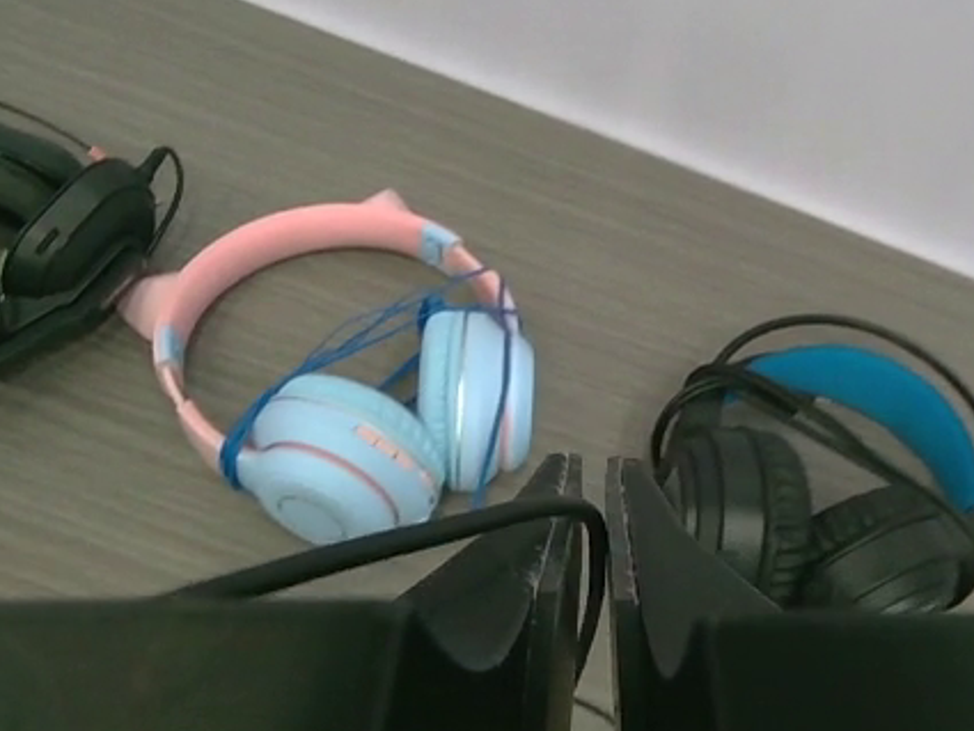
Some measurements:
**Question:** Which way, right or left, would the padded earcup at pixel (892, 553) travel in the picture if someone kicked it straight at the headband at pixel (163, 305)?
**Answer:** Left

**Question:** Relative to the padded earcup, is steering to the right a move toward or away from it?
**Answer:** Toward

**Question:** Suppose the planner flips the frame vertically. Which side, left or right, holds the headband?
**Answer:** Left

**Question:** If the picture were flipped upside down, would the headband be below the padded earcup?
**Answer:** Yes

